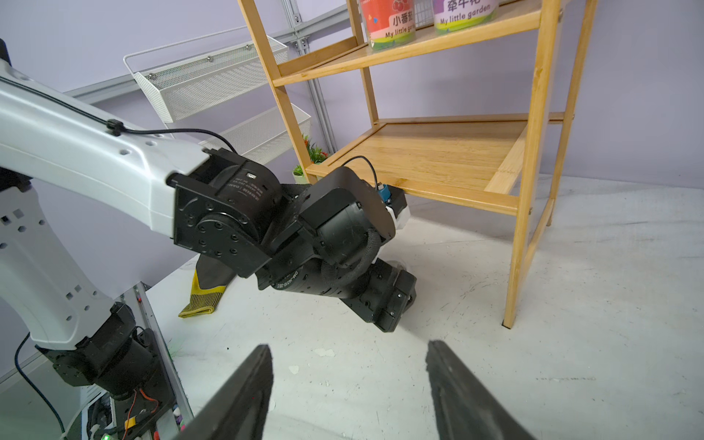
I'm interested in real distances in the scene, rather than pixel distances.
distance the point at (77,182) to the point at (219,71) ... 0.462 metres
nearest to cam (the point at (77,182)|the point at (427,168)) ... the point at (77,182)
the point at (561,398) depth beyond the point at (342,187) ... 0.079 metres
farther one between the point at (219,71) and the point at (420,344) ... the point at (219,71)
